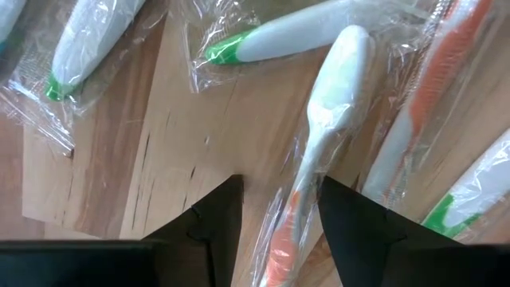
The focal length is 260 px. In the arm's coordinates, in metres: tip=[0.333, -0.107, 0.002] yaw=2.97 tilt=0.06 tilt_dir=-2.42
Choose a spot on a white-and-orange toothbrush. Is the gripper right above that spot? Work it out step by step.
White-and-orange toothbrush: pixel (312, 150)
Spot straight below the gripper: (280, 190)
Offset right in the picture: about 0.008 m
Offset up in the picture: about 0.024 m
Picture right, in the arm's axes = (cos(yaw), sin(yaw)) = (cos(2.97), sin(2.97)) = (-0.985, 0.171)
Picture up, in the arm's axes = (-sin(yaw), cos(yaw)) = (-0.171, -0.985)
Move = offset right * picture right + offset up * picture up = 0.008 * (-0.985, 0.171) + 0.024 * (-0.171, -0.985) = (-0.012, -0.022) m
New position = tip + move = (0.333, -0.107) + (-0.012, -0.022) = (0.321, -0.129) m
Distance to move = sqrt((-0.012)^2 + (-0.022)^2) = 0.025 m
Lined up (within 0.02 m)? 0.025 >= 0.02, so no
